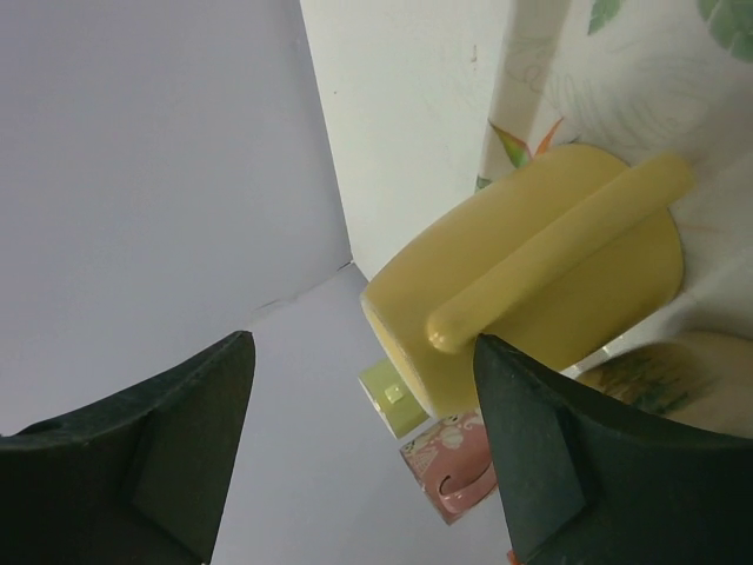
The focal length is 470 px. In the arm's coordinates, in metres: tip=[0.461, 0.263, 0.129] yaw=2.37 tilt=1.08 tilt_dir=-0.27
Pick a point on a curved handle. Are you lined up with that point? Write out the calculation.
Curved handle: pixel (652, 185)
Where the gripper would land if lowered straight down: (404, 315)
Gap right in the image ≈ 0.008 m
Gap up in the image ≈ 0.030 m
Image right, in the arm's axes = (cos(yaw), sin(yaw)) = (cos(2.37), sin(2.37)) = (-0.717, 0.697)
Image up, in the arm's axes = (-sin(yaw), cos(yaw)) = (-0.697, -0.717)
Move = gap right · image right + gap up · image up = 0.008 · (-0.717, 0.697) + 0.030 · (-0.697, -0.717) = (-0.027, -0.016) m
New position = tip + move = (0.461, 0.263) + (-0.027, -0.016) = (0.434, 0.247) m
Length of the move = √((-0.027)² + (-0.016)²) = 0.031 m
Lined up (within 0.02 m)? 0.031 ≥ 0.02, so no
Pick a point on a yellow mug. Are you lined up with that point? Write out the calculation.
Yellow mug: pixel (562, 253)
Where the gripper would land if lowered straight down: (404, 315)
Gap right in the image ≈ 0.012 m
Gap up in the image ≈ 0.024 m
Image right, in the arm's axes = (cos(yaw), sin(yaw)) = (cos(2.37), sin(2.37)) = (-0.717, 0.697)
Image up, in the arm's axes = (-sin(yaw), cos(yaw)) = (-0.697, -0.717)
Move = gap right · image right + gap up · image up = 0.012 · (-0.717, 0.697) + 0.024 · (-0.697, -0.717) = (-0.025, -0.009) m
New position = tip + move = (0.461, 0.263) + (-0.025, -0.009) = (0.436, 0.254) m
Length of the move = √((-0.025)² + (-0.009)²) = 0.027 m
Lined up (within 0.02 m)? 0.027 ≥ 0.02, so no
